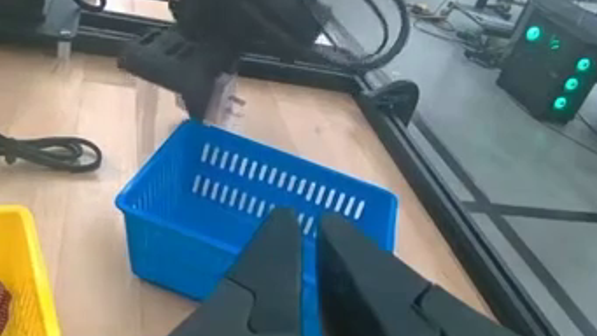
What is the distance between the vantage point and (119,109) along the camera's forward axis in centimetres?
47.6

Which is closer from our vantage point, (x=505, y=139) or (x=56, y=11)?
(x=56, y=11)

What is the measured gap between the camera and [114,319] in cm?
30.0

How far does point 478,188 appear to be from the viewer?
248.7cm

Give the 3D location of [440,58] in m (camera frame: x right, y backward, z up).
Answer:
(0.930, -3.823, 0.724)

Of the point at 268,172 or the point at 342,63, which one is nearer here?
the point at 268,172

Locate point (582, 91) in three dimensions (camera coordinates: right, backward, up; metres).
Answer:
(1.622, -3.356, 0.438)

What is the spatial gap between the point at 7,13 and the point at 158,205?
29.0 centimetres

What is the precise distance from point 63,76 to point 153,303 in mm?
271

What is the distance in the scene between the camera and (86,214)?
36.1 cm

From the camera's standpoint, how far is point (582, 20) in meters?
3.31

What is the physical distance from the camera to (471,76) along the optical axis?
370.1 cm

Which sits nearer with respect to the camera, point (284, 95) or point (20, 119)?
point (20, 119)

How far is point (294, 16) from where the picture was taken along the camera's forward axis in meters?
0.40

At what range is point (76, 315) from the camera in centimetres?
29.4

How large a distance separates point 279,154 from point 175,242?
11.1 centimetres

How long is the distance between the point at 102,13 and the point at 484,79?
3.44m
